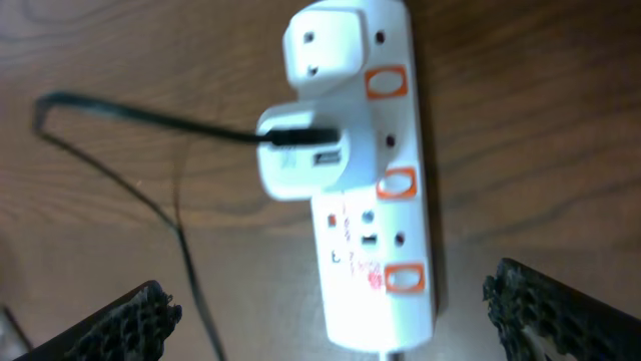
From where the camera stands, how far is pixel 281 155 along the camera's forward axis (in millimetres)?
170

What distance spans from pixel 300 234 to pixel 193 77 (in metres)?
0.154

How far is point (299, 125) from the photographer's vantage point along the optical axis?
16.0cm

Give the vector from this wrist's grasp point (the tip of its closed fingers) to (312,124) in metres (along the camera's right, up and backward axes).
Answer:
(-0.002, 0.061, -0.060)

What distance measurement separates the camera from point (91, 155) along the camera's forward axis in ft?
1.124

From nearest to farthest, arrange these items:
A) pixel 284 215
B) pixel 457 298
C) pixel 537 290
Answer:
pixel 537 290 < pixel 457 298 < pixel 284 215

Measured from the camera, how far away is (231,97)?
25.1 cm

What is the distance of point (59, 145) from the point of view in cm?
36.9

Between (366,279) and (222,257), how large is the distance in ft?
0.458

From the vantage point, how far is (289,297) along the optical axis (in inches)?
9.92

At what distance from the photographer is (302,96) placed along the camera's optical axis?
7.54 inches

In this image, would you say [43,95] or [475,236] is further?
[43,95]

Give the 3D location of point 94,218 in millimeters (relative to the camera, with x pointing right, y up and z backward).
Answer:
(-247, -43, -357)

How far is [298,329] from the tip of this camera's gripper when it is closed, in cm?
17.8

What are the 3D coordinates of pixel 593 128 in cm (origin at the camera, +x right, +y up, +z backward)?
(13.5, 2.5, -15.7)

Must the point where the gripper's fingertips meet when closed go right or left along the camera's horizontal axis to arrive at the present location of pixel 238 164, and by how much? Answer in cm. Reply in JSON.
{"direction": "left", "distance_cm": 6.2}

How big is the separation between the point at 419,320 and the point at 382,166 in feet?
0.304

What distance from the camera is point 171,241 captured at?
0.304 meters

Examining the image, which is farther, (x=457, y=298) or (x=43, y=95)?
(x=43, y=95)

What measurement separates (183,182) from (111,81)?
0.129m

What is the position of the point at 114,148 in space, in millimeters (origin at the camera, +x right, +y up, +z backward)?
(-203, 30, -324)

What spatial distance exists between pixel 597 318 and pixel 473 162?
13.3 cm

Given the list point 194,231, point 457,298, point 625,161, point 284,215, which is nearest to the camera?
point 625,161

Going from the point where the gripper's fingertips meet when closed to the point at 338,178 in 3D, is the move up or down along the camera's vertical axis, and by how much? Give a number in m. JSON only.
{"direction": "up", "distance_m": 0.035}

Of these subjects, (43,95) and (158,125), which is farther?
(43,95)

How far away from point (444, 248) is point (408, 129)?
0.076 meters

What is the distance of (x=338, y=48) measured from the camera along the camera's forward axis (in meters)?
0.176
